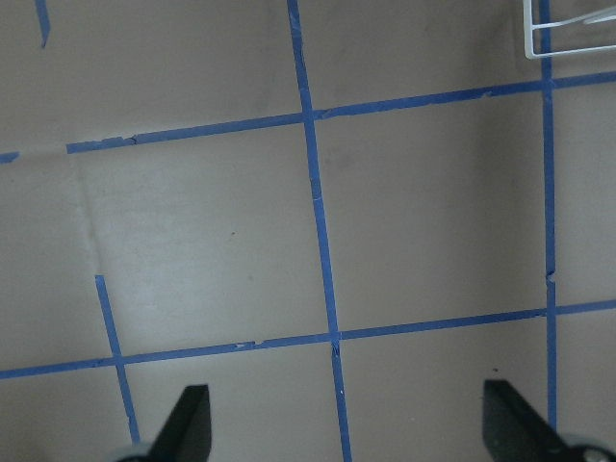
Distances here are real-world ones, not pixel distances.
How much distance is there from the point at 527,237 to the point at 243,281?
30.4cm

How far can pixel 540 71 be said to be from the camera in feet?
1.42

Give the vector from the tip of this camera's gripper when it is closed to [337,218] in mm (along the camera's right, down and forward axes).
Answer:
(17, -71, 306)

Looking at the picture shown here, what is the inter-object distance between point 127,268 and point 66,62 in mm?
215

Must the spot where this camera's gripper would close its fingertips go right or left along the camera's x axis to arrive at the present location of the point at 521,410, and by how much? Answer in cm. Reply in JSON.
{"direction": "right", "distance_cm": 4.6}

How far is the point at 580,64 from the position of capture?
430mm

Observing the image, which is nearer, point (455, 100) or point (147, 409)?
point (455, 100)

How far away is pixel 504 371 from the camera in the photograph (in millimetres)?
500

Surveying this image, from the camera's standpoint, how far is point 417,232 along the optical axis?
1.536 feet

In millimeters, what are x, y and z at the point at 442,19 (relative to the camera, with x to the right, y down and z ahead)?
(126, -201, 425)

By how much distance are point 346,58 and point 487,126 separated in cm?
15.5

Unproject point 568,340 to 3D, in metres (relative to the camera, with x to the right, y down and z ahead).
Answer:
(0.284, 0.120, 0.491)

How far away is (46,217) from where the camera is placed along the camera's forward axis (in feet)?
1.55

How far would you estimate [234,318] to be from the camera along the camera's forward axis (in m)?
0.49

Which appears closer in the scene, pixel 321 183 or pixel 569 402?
pixel 321 183

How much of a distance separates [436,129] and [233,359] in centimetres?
32.9

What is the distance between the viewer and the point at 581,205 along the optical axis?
1.505 ft

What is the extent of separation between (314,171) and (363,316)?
166 mm

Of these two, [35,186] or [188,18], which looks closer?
[188,18]

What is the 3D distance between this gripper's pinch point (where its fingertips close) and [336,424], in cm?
39.5

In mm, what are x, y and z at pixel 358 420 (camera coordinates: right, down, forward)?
(56, 218, 516)

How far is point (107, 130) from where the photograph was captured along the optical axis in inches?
17.83

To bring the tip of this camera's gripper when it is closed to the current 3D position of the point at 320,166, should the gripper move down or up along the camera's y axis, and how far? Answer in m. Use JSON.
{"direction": "up", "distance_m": 0.124}

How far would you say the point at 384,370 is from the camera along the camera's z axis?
0.50m

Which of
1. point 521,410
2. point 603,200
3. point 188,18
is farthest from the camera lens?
point 603,200

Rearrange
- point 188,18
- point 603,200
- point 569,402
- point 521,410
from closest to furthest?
point 521,410 → point 188,18 → point 603,200 → point 569,402

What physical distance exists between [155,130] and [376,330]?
12.37 inches
